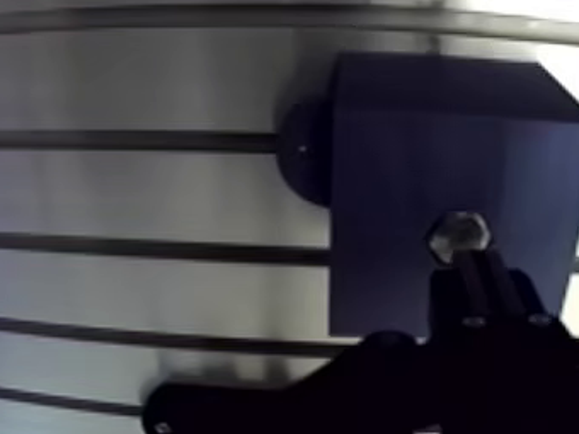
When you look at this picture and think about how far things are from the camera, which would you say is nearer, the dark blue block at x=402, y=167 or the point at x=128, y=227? The dark blue block at x=402, y=167.
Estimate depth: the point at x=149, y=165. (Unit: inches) 10.3 inches.
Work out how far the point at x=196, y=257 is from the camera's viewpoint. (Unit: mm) 282 millimetres.
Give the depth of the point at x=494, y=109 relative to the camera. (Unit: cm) 17.2 centimetres.
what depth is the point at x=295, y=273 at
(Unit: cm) 27.7 centimetres.
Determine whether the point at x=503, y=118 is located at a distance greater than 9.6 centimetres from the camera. Yes.
